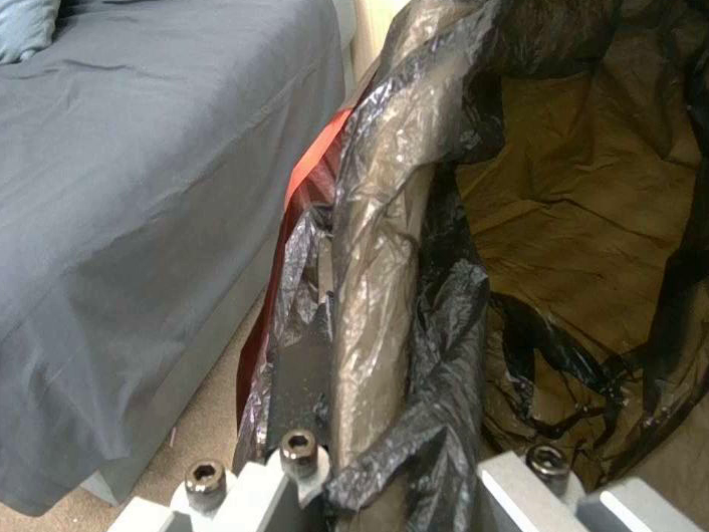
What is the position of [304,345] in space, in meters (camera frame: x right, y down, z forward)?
(-0.013, 0.016, 0.129)

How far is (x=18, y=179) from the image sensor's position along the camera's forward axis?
19.55 inches

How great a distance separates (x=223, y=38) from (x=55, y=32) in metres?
0.471

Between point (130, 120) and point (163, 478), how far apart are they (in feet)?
1.040

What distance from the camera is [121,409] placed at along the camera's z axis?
452 mm

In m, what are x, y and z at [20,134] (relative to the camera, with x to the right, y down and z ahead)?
(-0.418, -0.125, 0.581)

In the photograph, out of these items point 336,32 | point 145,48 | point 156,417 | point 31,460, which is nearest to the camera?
point 31,460

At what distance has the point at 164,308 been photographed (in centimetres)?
50.9

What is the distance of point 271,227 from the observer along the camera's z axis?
696 mm

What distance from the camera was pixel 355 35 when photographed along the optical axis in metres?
0.964

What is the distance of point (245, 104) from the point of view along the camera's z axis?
627 mm

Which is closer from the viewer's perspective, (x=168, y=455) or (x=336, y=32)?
(x=168, y=455)

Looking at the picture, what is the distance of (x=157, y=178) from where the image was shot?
19.82 inches

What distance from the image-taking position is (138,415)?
47.5 cm

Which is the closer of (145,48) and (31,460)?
(31,460)

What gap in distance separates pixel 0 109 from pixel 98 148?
265mm

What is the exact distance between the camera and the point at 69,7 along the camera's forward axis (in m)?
0.980

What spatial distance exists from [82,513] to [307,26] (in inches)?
23.37

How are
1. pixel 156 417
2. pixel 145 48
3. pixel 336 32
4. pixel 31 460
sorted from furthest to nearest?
pixel 336 32
pixel 145 48
pixel 156 417
pixel 31 460

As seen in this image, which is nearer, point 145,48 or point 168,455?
point 168,455

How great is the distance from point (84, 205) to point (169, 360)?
14.9 cm

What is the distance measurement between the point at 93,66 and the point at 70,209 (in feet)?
1.106

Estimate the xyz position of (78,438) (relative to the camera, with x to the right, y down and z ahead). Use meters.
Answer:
(-0.256, 0.120, 0.428)
